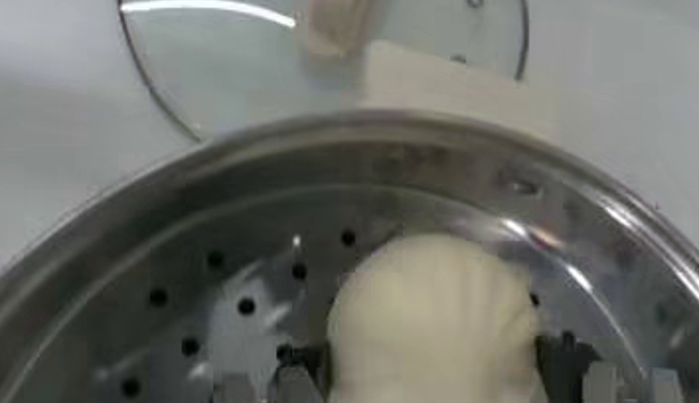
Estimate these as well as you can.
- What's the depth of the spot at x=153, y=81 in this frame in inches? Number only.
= 16.8
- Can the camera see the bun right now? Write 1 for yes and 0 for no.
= 1
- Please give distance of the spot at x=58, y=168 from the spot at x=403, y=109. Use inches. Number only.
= 9.8
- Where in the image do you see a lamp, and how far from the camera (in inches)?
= not visible
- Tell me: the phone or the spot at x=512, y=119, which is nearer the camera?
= not in this picture
